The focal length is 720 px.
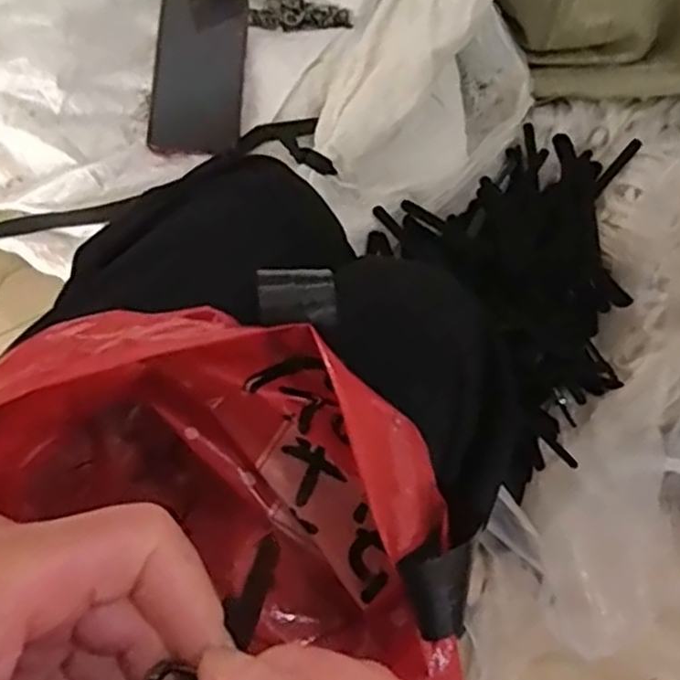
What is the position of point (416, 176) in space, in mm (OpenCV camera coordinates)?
(71, -150, 657)

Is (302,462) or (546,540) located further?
(546,540)

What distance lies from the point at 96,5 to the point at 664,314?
558 millimetres

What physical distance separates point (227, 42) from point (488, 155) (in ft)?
0.843

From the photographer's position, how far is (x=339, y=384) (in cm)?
26.0

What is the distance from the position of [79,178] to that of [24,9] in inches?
6.32

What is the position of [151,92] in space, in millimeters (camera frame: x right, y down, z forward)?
(-164, -217, 643)

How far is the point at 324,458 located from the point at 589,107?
1.648ft

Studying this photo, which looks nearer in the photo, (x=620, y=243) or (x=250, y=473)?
(x=250, y=473)

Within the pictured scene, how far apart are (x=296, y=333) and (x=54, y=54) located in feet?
1.560

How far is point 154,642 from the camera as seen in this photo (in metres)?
0.179

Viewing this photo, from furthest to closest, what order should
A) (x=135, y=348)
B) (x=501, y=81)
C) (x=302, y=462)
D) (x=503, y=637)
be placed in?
(x=501, y=81)
(x=503, y=637)
(x=302, y=462)
(x=135, y=348)

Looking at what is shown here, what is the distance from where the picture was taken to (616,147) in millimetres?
657

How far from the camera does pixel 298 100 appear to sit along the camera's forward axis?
63.1 centimetres

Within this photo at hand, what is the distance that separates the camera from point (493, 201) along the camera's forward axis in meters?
0.678

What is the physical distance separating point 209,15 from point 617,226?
0.413 meters

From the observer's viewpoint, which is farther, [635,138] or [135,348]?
[635,138]

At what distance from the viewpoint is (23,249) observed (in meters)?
0.625

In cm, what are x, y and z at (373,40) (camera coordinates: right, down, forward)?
(2.8, -24.9, 59.9)

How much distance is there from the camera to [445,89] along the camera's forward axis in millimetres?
658

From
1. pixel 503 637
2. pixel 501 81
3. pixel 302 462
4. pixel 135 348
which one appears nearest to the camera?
pixel 135 348

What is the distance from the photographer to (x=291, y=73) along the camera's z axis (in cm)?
63.9

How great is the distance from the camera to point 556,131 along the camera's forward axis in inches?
26.19
